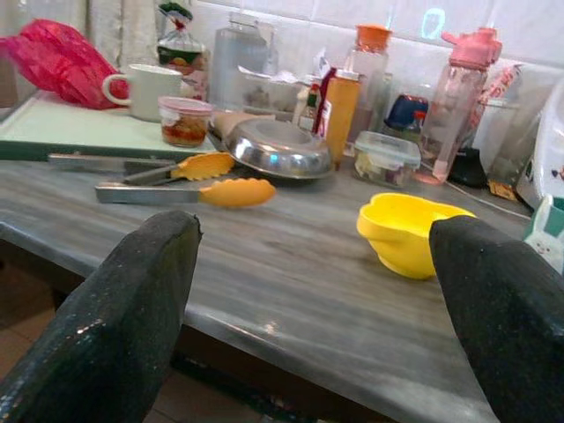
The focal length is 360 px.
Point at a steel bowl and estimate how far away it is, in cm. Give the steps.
Position in the image: (273, 147)
Edges: (223, 142), (329, 155)
Span in pixels = √((329 − 223)² + (155 − 142)²) = 107 px
True span ≈ 16.0 cm
Depth = focal length × true span / span in pixels = 360 × 16.0 / 107 = 53.8 cm
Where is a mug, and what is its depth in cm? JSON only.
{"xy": [139, 101], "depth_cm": 60.5}
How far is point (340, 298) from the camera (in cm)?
29.8
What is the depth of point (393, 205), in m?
0.392
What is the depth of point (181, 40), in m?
0.807
